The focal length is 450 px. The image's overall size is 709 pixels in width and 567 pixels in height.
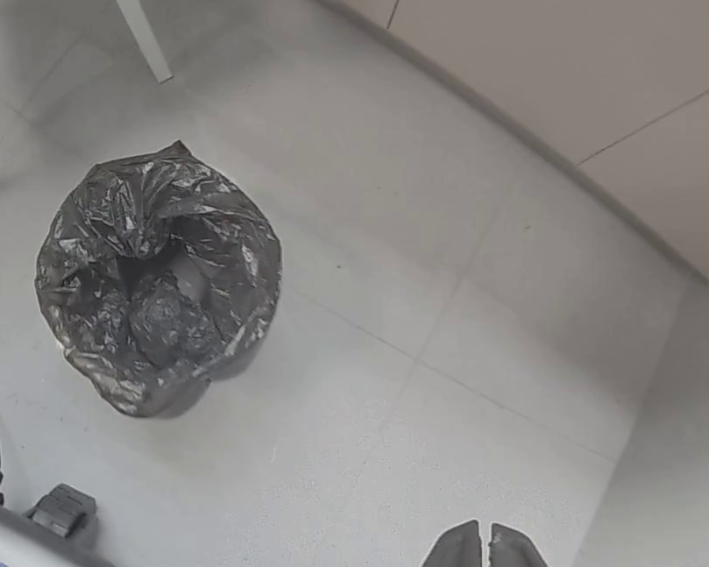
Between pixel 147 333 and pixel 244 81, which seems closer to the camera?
pixel 147 333

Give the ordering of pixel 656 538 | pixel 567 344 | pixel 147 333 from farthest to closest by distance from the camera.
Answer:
pixel 567 344, pixel 656 538, pixel 147 333

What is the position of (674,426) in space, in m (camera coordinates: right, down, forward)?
(0.576, 0.269, 0.671)

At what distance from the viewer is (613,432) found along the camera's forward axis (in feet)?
2.541

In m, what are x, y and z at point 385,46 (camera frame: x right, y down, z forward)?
(0.041, -0.438, 0.791)

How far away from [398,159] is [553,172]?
12.29 inches

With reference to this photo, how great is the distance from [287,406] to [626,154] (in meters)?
0.643

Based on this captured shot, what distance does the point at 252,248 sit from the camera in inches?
18.03

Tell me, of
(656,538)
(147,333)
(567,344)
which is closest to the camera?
(147,333)

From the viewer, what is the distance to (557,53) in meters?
0.497

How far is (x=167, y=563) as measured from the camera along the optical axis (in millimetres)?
646

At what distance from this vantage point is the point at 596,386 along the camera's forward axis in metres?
0.779

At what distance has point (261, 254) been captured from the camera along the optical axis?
1.517 ft

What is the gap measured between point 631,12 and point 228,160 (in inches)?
24.04

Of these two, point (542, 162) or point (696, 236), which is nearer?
point (696, 236)

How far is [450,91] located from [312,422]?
0.630 metres

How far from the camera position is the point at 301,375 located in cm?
71.4

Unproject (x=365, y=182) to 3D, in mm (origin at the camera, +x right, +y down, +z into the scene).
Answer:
(16, -168, 761)

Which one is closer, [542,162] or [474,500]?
[474,500]

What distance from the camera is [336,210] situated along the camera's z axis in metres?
0.749

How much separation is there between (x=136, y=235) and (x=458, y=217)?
0.518m

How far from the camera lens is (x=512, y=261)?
0.781m

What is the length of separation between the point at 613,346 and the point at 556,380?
15.2cm
